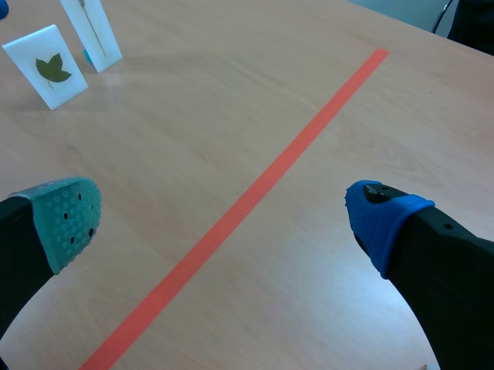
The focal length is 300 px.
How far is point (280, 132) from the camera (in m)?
0.390
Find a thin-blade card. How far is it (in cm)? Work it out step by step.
Location: (93, 31)
Edges: (78, 36), (109, 22)
Size in the image = sqrt((109 - 78)^2 + (36 - 22)^2) = 34 px
True size ≈ 4.4 cm
Depth = focal length * true size / size in the image = 300 * 4.4 / 34 = 38.8 cm
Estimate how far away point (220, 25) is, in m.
0.506
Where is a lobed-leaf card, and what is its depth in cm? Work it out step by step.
Location: (52, 68)
Edges: (28, 34), (65, 101)
Size in the image = sqrt((65 - 28)^2 + (101 - 34)^2) = 77 px
True size ≈ 9.3 cm
Depth = focal length * true size / size in the image = 300 * 9.3 / 77 = 36.2 cm
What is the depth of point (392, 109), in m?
0.411
